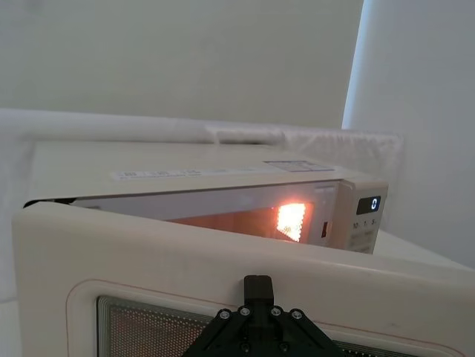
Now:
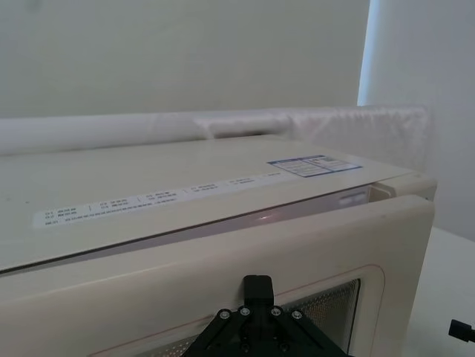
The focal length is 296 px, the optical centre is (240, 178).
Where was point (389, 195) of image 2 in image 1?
[351, 189]
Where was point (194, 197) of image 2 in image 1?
[213, 174]
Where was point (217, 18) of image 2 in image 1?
[228, 47]
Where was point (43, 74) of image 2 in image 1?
[87, 80]
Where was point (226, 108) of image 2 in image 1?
[229, 120]
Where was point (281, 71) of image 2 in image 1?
[278, 94]
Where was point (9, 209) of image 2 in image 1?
[91, 168]
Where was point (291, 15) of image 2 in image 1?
[289, 49]
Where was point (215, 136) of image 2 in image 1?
[220, 142]
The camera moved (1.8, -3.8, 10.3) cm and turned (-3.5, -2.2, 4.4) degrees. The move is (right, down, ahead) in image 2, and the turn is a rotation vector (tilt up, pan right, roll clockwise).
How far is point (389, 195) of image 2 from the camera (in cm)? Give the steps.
In image 1: (351, 189)
Lens distortion: small
Corrected for the turn = (351, 189) rotated by (3.5, 2.2, -4.4) degrees = (364, 162)
Disparity in y = 162 - 195 = -33 px
Pixels from centre = 162 - 178 = -16 px
Depth = (focal length * move down - pixels from centre * move ahead) / disparity = (296 * (-3.8) - (-16) * 10.3) / (-33) = (-1124.8 - (-164.8)) / (-33) = -960 / (-33) = 29.1 cm
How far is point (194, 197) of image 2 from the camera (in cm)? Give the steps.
In image 1: (213, 174)
Lens distortion: small
Corrected for the turn = (213, 174) rotated by (3.5, 2.2, -4.4) degrees = (223, 158)
Disparity in y = 158 - 197 = -39 px
Pixels from centre = 158 - 178 = -20 px
Depth = (focal length * move down - pixels from centre * move ahead) / disparity = (296 * (-3.8) - (-20) * 10.3) / (-39) = (-1124.8 - (-206)) / (-39) = -918.8 / (-39) = 23.6 cm
